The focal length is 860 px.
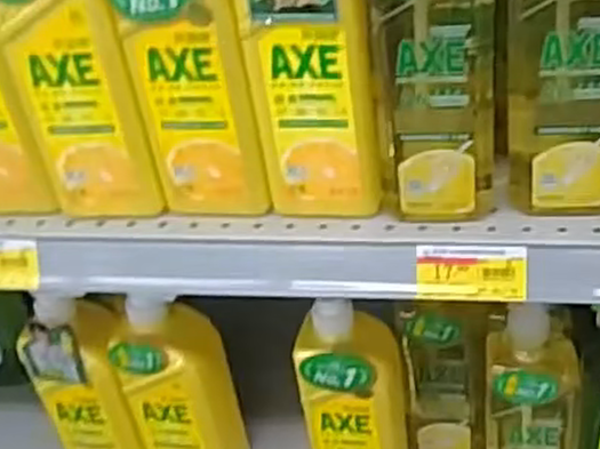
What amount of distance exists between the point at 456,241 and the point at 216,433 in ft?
1.208

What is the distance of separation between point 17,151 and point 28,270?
0.302ft

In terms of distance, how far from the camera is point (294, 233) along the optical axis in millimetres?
645

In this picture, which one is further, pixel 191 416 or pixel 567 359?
pixel 191 416

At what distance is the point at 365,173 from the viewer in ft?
2.007

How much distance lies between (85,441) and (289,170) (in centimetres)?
40.2

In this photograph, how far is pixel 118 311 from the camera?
81.6 cm

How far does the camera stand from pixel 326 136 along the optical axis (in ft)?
1.971

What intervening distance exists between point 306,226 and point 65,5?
22.1 centimetres

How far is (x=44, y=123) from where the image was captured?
637 mm

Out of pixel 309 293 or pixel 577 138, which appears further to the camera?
pixel 309 293

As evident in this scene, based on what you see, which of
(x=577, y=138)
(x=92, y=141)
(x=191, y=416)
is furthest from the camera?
(x=191, y=416)

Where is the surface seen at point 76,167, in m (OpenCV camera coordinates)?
(-0.163, -0.042, 0.657)

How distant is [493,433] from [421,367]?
0.111m

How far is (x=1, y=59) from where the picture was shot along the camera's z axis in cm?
61.7

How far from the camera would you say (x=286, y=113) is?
60.1 centimetres

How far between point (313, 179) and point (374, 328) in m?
0.197

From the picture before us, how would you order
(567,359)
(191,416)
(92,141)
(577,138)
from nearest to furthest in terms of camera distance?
(577,138)
(92,141)
(567,359)
(191,416)

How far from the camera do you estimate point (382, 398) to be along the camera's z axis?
2.486 ft

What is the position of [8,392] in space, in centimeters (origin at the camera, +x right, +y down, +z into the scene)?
(-36.6, 21.4, 113.2)

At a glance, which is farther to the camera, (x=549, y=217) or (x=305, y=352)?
(x=305, y=352)

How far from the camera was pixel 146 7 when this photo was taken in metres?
0.571

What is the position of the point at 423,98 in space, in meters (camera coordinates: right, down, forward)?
(0.082, -0.084, 0.568)
